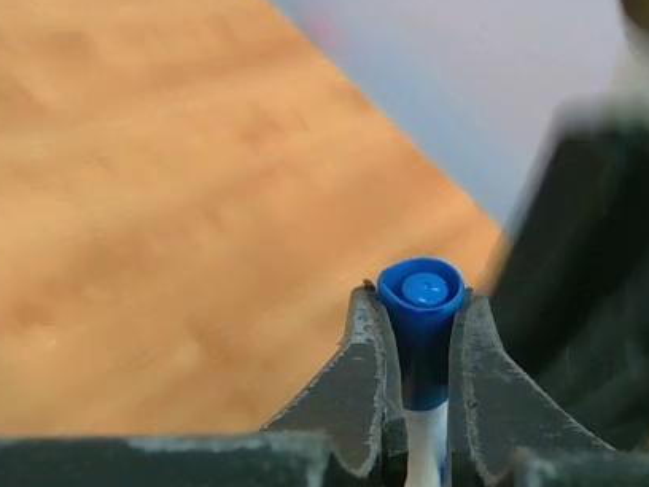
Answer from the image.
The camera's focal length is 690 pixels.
Relative to the spot at pixel 430,346, how far back does the spot at pixel 148,301 sit? [cm] Number only.
=> 35.2
quick check: the spot at pixel 75,263 or the spot at pixel 552,151 closer to cam?
=> spot at pixel 552,151
Q: distance between the spot at pixel 552,151 and the spot at pixel 75,263? [cm] Number only.
=> 35.3
Is the spot at pixel 388,331 at a shallower depth than the spot at pixel 121,320? Reply YES or NO.
=> YES
What distance separates the spot at pixel 264,299 from the camera? [cm] Number only.
=> 50.0
What's the 3D distance the spot at pixel 430,346 to the spot at pixel 388,331? [cm] Number only.
=> 1.0
